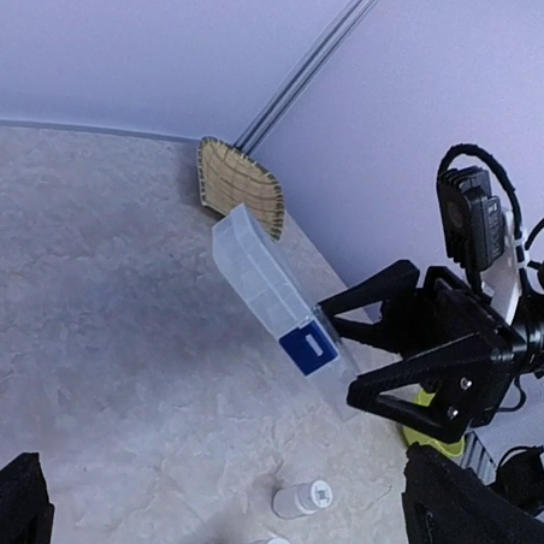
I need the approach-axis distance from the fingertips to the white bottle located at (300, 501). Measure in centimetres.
13.5 centimetres

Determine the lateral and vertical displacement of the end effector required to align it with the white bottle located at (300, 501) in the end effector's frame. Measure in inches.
right by 2.6 inches, down by 9.0 inches

